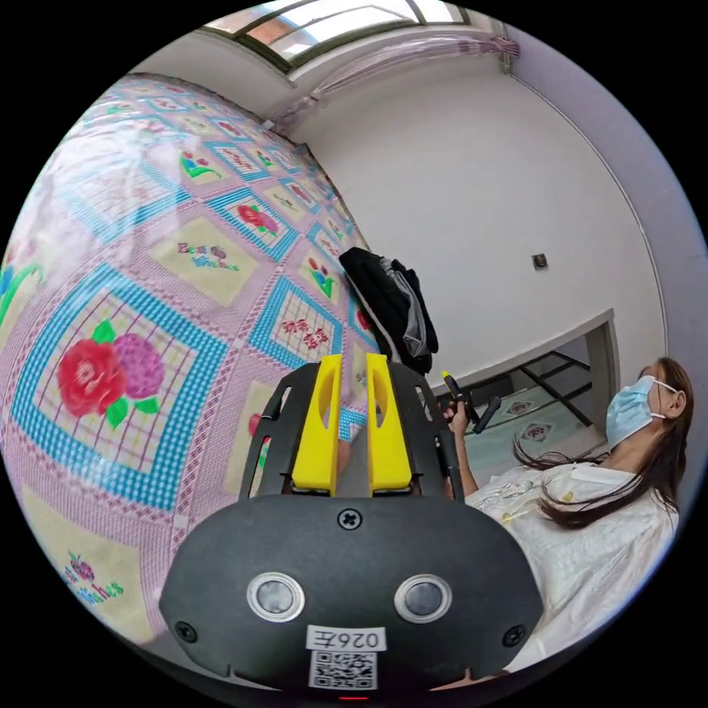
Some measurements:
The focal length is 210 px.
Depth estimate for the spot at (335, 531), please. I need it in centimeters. About 4.3 cm
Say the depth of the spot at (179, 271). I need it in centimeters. About 26.1 cm
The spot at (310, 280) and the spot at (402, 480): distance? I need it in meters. About 0.650 m
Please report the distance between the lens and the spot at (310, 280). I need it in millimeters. About 619 mm
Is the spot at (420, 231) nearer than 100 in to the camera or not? Yes
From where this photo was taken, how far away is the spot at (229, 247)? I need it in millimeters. About 378 mm
